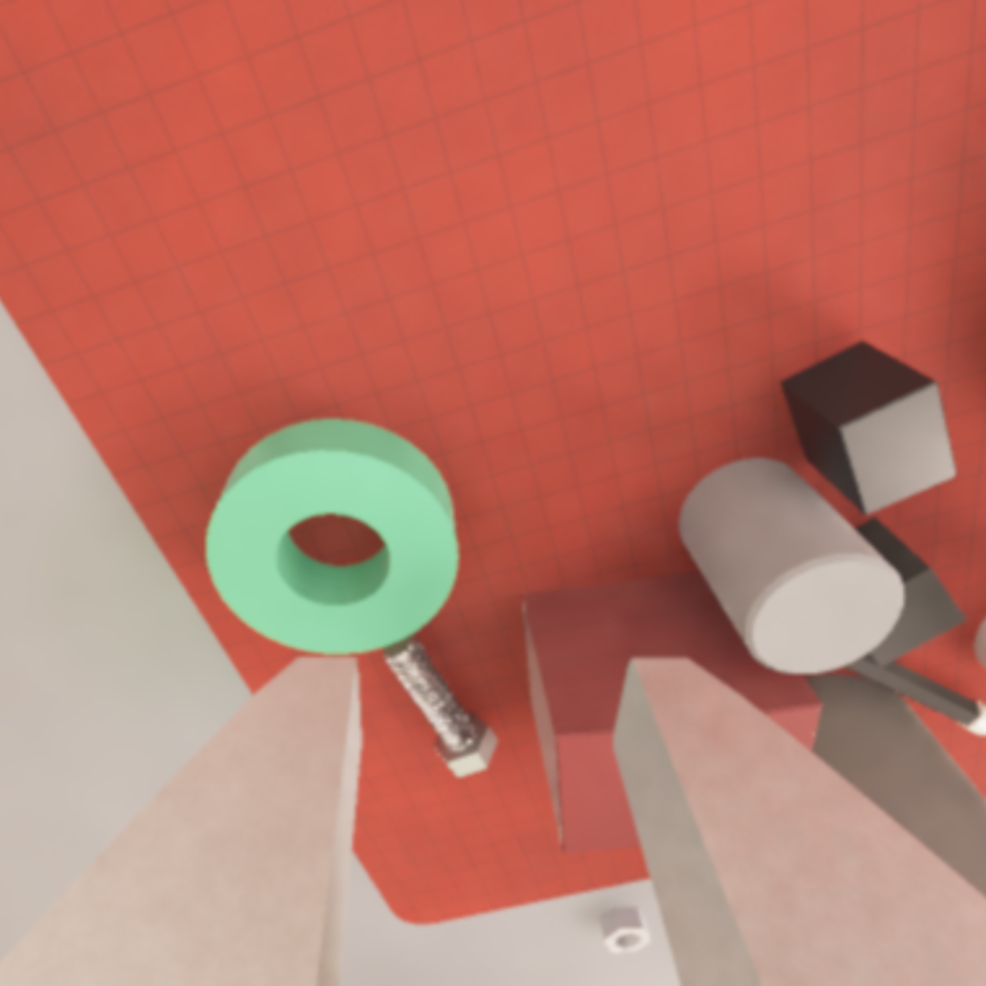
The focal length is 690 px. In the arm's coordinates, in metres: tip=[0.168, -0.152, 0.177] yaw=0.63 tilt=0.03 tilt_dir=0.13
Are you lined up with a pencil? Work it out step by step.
Pencil: at (927, 692)
Where the gripper would land: (446, 387)
Offset right in the image ~ 0.171 m
Offset up in the image ~ -0.110 m
Image right, in the arm's axes = (cos(yaw), sin(yaw)) = (cos(0.63), sin(0.63)) = (0.808, 0.589)
Image up, in the arm's axes = (-sin(yaw), cos(yaw)) = (-0.589, 0.808)
Move = offset right * image right + offset up * image up = 0.171 * (0.808, 0.589) + (-0.110) * (-0.589, 0.808) = (0.203, 0.012) m
Target = tip + move = (0.168, -0.152) + (0.203, 0.012) = (0.371, -0.140) m
Distance to move = sqrt(0.203**2 + 0.012**2) = 0.203 m
Lined up (within 0.02 m)? 0.203 >= 0.02, so no
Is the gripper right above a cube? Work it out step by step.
Cube: at (920, 596)
Where the gripper would land: (446, 387)
Offset right in the image ~ 0.135 m
Offset up in the image ~ -0.053 m
Image right, in the arm's axes = (cos(yaw), sin(yaw)) = (cos(0.63), sin(0.63)) = (0.808, 0.589)
Image up, in the arm's axes = (-sin(yaw), cos(yaw)) = (-0.589, 0.808)
Move = offset right * image right + offset up * image up = 0.135 * (0.808, 0.589) + (-0.053) * (-0.589, 0.808) = (0.140, 0.037) m
Target = tip + move = (0.168, -0.152) + (0.140, 0.037) = (0.308, -0.115) m
Distance to move = sqrt(0.140**2 + 0.037**2) = 0.145 m
Lined up (within 0.02 m)? 0.145 >= 0.02, so no
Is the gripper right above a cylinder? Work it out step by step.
Cylinder: at (788, 568)
Where the gripper would land: (446, 387)
Offset right in the image ~ 0.079 m
Offset up in the image ~ -0.026 m
Image right, in the arm's axes = (cos(yaw), sin(yaw)) = (cos(0.63), sin(0.63)) = (0.808, 0.589)
Image up, in the arm's axes = (-sin(yaw), cos(yaw)) = (-0.589, 0.808)
Move = offset right * image right + offset up * image up = 0.079 * (0.808, 0.589) + (-0.026) * (-0.589, 0.808) = (0.079, 0.026) m
Target = tip + move = (0.168, -0.152) + (0.079, 0.026) = (0.247, -0.126) m
Distance to move = sqrt(0.079**2 + 0.026**2) = 0.083 m
Lined up (within 0.02 m)? 0.083 >= 0.02, so no
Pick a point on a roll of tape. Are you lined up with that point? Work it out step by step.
Roll of tape: at (319, 591)
Where the gripper would land: (446, 387)
Offset right in the image ~ -0.036 m
Offset up in the image ~ -0.060 m
Image right, in the arm's axes = (cos(yaw), sin(yaw)) = (cos(0.63), sin(0.63)) = (0.808, 0.589)
Image up, in the arm's axes = (-sin(yaw), cos(yaw)) = (-0.589, 0.808)
Move = offset right * image right + offset up * image up = -0.036 * (0.808, 0.589) + (-0.060) * (-0.589, 0.808) = (0.006, -0.070) m
Target = tip + move = (0.168, -0.152) + (0.006, -0.070) = (0.174, -0.222) m
Distance to move = sqrt(0.006**2 + (-0.070)**2) = 0.070 m
Lined up (within 0.02 m)? 0.070 >= 0.02, so no
